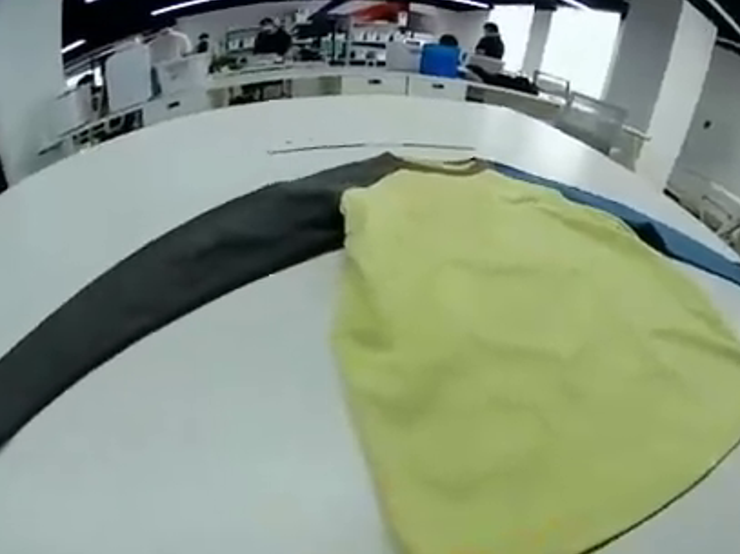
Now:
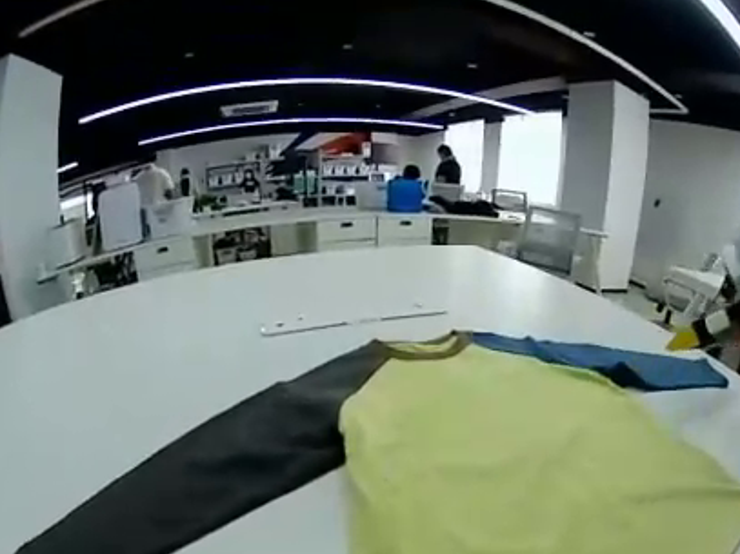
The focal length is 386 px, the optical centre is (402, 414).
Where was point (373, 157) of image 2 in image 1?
[409, 26]
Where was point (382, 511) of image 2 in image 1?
[377, 289]
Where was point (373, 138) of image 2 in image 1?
[411, 9]
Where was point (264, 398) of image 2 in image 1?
[262, 193]
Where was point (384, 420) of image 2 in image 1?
[390, 212]
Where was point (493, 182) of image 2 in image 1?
[536, 65]
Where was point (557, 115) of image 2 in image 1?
[614, 16]
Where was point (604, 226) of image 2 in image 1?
[648, 129]
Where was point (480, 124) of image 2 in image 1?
[530, 9]
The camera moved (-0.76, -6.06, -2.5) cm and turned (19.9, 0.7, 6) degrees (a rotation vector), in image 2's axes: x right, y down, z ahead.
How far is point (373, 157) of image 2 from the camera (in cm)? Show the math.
Same point in image 1: (409, 26)
Lens distortion: too large to triangulate
Estimated depth ≈ 511.7 cm
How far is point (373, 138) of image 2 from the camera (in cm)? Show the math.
Same point in image 1: (411, 9)
Lens distortion: too large to triangulate
Estimated depth ≈ 533.2 cm
